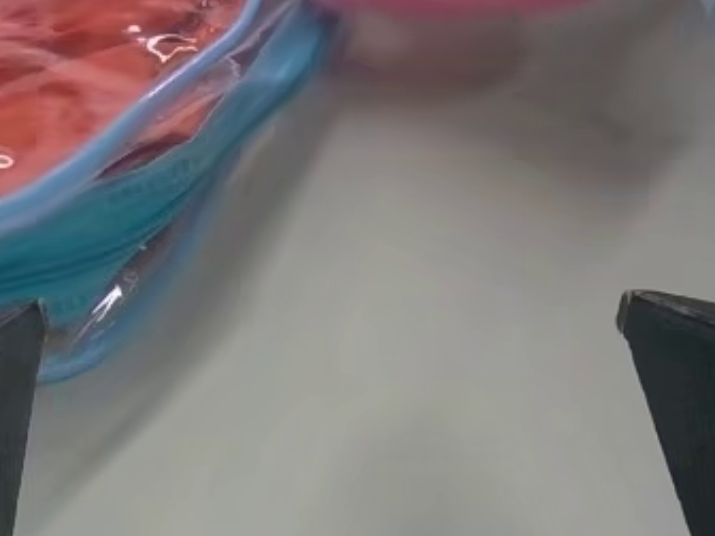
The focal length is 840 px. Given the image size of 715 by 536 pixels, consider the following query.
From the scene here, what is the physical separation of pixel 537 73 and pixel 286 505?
0.450ft

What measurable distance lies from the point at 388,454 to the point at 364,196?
2.57 inches

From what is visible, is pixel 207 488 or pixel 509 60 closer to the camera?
pixel 207 488

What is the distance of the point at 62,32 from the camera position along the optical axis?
7.14 inches

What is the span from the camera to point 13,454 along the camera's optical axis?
0.081m

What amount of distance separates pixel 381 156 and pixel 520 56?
0.185 feet

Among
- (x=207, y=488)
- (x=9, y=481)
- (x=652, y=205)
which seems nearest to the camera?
(x=9, y=481)

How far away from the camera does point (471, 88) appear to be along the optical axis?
0.217 meters

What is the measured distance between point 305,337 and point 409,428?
27mm

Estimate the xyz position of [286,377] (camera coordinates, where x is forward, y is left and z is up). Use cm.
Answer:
(15.2, 1.3, -2.0)

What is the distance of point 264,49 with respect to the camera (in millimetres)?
193

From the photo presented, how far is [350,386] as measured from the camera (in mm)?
151

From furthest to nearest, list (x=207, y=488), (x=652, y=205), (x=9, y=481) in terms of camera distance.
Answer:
(x=652, y=205) → (x=207, y=488) → (x=9, y=481)

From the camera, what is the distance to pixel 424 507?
135mm

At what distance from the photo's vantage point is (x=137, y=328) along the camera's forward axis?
0.511 feet

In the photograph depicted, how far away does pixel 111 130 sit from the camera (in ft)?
0.465

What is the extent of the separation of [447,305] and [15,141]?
0.292 ft

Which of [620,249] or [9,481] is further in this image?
[620,249]

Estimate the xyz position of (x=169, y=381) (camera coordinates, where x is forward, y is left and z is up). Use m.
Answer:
(0.149, 0.034, -0.021)

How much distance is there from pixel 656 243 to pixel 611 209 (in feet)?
0.039

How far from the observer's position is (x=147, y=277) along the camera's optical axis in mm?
160

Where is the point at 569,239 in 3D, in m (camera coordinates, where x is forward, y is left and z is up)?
(0.181, -0.043, 0.006)

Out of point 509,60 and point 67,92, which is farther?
point 509,60
